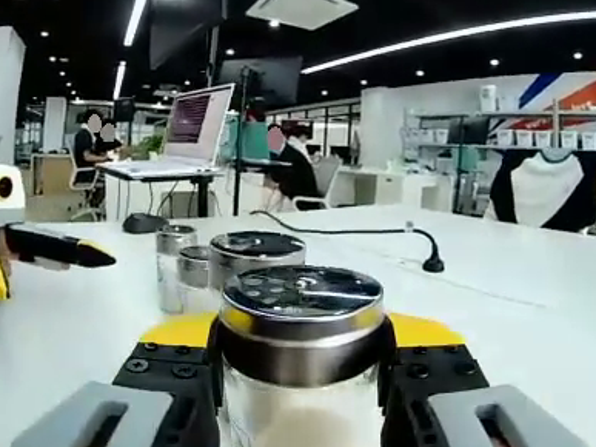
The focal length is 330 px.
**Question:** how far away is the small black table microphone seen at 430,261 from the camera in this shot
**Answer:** 47.9 cm

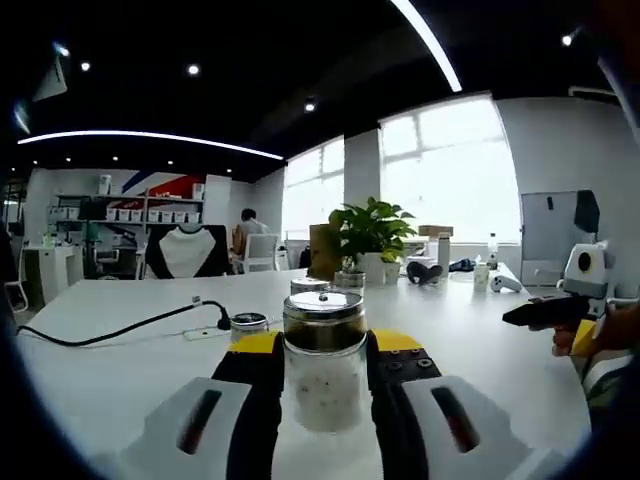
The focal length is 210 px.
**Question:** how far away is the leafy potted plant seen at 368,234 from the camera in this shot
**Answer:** 85.8 cm

